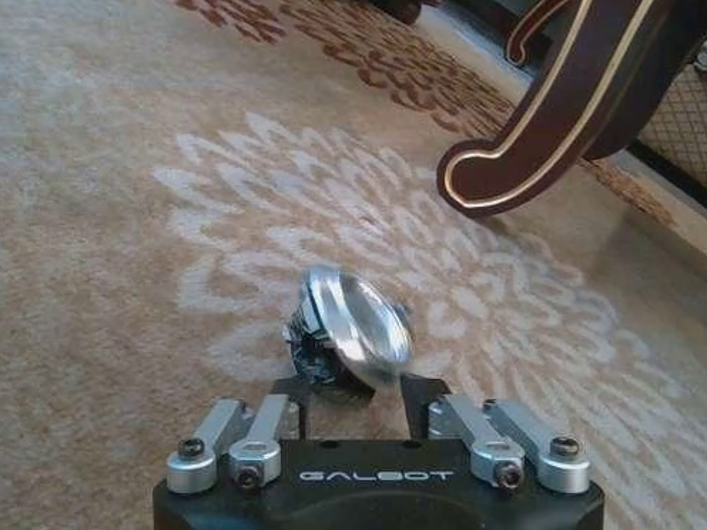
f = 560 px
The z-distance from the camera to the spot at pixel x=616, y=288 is 61 cm.
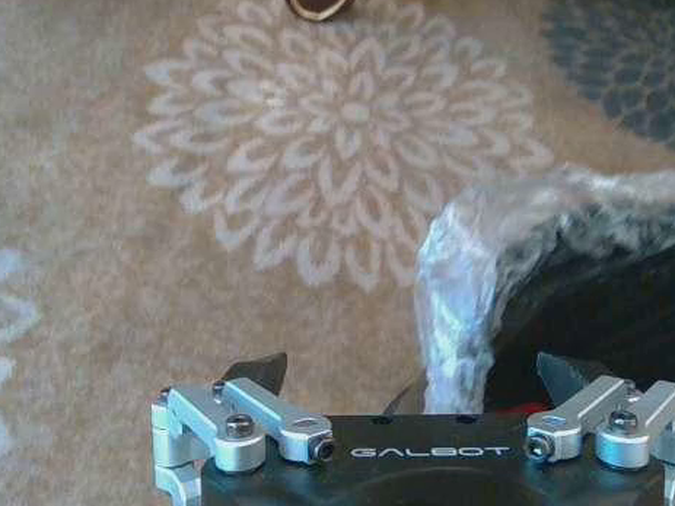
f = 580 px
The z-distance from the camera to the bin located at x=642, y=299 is 31 cm.
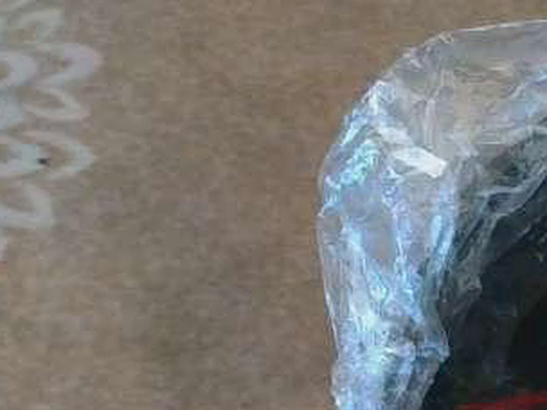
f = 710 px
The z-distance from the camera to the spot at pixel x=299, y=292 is 52 cm.
